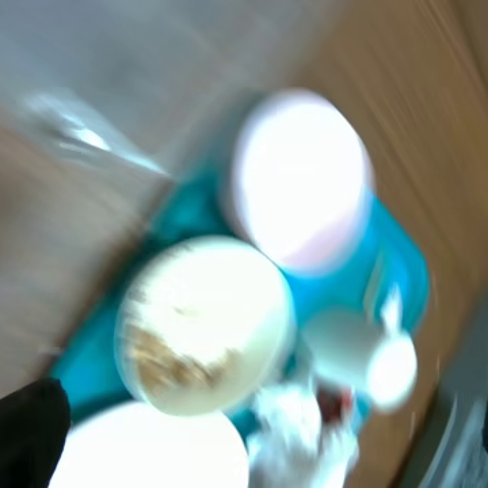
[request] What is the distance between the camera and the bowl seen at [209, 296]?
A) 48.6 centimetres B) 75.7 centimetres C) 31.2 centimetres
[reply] C)
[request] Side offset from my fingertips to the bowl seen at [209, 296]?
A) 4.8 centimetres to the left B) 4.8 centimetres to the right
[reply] A)
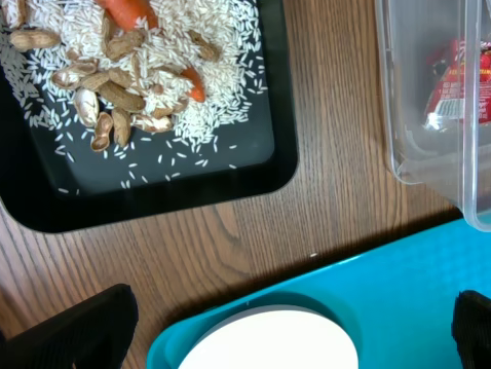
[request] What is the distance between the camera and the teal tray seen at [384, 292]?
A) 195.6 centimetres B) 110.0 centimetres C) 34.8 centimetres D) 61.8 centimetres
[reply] C)
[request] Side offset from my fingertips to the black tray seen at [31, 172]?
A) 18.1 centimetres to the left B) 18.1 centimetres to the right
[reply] A)
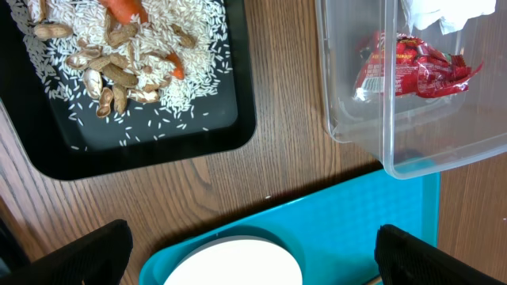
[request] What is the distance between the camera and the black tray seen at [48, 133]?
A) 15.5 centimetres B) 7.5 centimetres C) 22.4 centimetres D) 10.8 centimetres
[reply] C)
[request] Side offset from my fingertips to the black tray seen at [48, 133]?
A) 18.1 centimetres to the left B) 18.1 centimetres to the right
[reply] A)
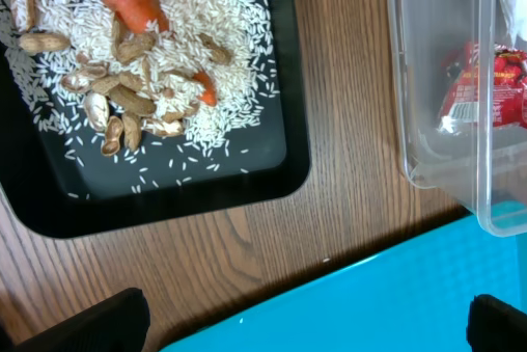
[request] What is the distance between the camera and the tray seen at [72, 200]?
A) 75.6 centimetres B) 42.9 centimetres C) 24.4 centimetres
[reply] C)
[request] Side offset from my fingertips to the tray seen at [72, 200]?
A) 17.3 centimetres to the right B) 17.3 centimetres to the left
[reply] B)
